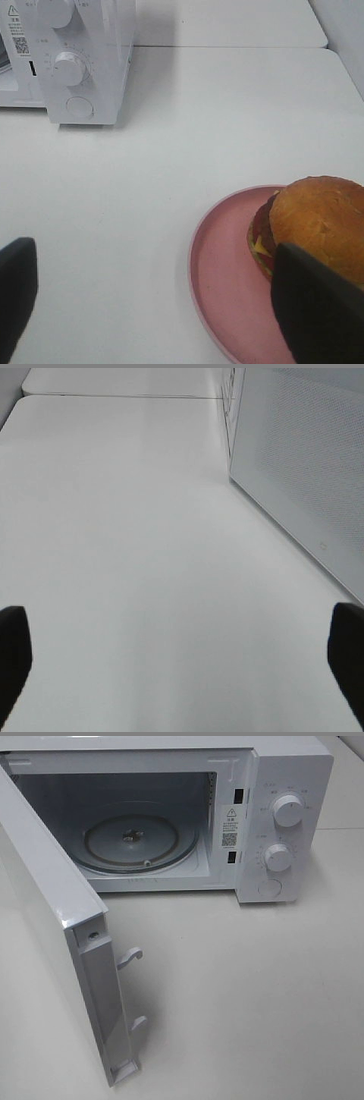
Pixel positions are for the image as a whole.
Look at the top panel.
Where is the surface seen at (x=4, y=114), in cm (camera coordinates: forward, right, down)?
(53.8, -25.9, -9.8)

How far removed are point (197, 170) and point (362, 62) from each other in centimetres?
32.4

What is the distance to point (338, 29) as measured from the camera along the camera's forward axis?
67.4 cm

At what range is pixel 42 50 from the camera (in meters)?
0.429

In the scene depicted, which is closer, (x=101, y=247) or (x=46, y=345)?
(x=46, y=345)

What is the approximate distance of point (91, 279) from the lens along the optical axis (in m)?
0.372

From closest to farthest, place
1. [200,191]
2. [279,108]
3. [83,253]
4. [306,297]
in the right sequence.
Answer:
1. [306,297]
2. [83,253]
3. [200,191]
4. [279,108]

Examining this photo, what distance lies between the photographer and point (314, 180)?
33.9cm

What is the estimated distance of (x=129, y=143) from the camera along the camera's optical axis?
1.658 feet

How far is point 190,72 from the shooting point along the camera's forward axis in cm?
62.2

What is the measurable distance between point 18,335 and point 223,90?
531 millimetres

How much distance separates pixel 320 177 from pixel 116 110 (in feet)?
0.919

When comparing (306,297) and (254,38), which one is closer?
(306,297)

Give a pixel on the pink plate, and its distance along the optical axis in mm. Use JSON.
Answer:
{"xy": [219, 281], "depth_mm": 365}

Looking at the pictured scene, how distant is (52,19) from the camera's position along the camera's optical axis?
38.8cm

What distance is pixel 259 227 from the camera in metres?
0.356

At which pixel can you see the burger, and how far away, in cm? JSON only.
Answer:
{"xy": [329, 228], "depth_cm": 30.4}

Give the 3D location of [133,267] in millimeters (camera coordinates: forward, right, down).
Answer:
(382, -48, 85)

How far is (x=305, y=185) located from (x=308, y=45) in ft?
1.431
